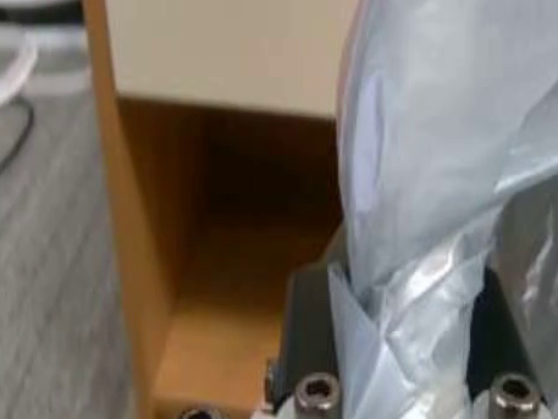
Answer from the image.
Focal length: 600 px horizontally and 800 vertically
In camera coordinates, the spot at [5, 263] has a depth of 27 in.
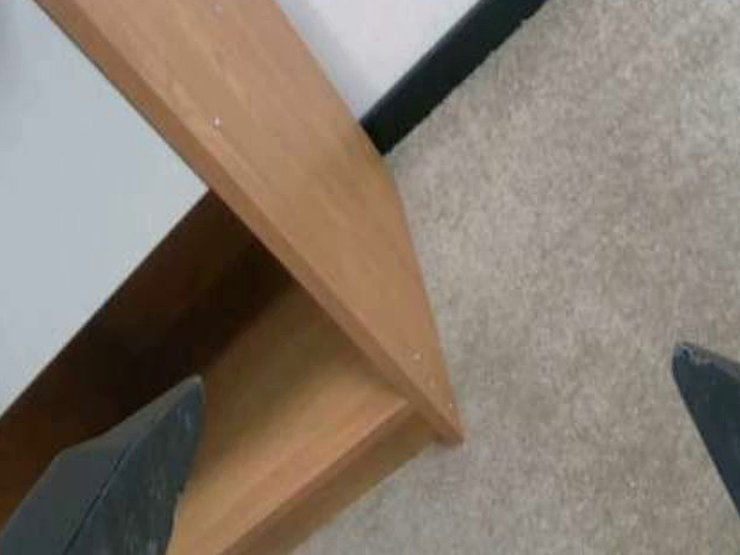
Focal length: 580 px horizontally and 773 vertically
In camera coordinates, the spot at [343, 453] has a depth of 19 in.
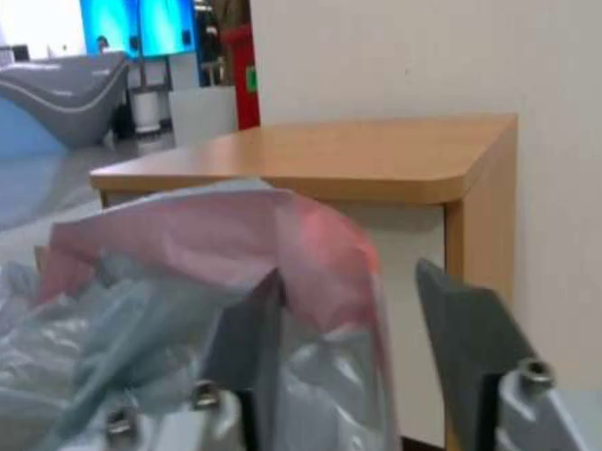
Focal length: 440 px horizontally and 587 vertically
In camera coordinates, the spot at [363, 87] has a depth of 26 in.
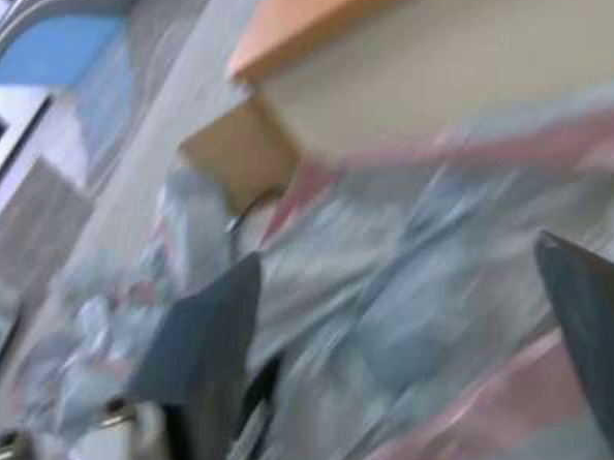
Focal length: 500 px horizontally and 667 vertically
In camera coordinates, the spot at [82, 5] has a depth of 191 in.
